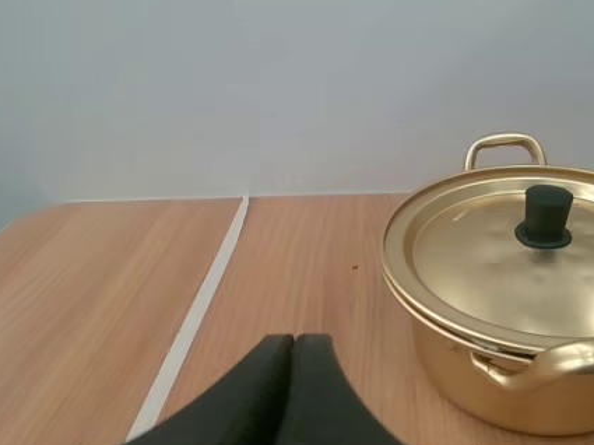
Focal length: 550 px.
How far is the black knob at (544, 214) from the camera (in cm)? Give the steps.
True size ≈ 3.1 cm
Edge pixels: (543, 248), (545, 185)
Size in pixels = √((545 − 543)² + (248 − 185)²) = 63 px
Distance = focal length × true size / size in pixels = 550 × 3.1 / 63 = 27.1 cm
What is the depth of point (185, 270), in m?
0.413
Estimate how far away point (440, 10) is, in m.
0.415
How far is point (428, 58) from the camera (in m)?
0.436
